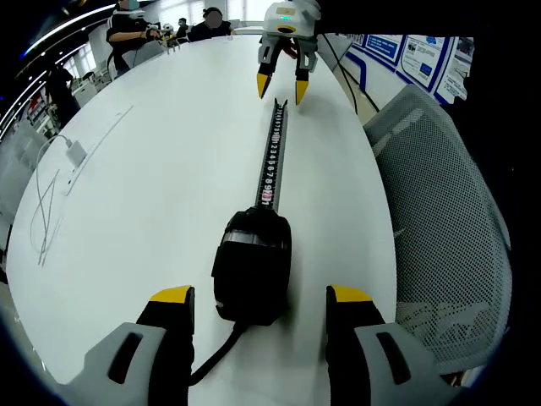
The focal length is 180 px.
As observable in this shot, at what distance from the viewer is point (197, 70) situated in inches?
17.39

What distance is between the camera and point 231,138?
260mm

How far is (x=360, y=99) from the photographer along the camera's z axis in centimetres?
208.5

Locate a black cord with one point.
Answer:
[215,359]

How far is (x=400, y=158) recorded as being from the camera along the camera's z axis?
0.23m

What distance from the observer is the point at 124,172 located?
22.0 cm

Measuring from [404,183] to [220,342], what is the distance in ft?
1.05

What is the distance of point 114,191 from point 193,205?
0.15 m

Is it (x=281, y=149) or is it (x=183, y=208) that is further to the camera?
(x=281, y=149)

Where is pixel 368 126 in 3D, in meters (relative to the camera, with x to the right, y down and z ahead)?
(0.208, -0.161, 0.294)

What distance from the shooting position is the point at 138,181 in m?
0.21

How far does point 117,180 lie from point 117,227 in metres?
0.09

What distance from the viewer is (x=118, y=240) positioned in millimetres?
166

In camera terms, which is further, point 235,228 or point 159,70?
point 159,70

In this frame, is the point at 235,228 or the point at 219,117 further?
the point at 219,117

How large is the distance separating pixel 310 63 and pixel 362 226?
269 millimetres

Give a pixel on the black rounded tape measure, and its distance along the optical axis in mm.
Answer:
[252, 266], 87 mm

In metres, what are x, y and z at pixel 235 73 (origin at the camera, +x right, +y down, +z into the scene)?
(-0.090, -0.385, 0.410)

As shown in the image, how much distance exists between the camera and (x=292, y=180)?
0.23 meters
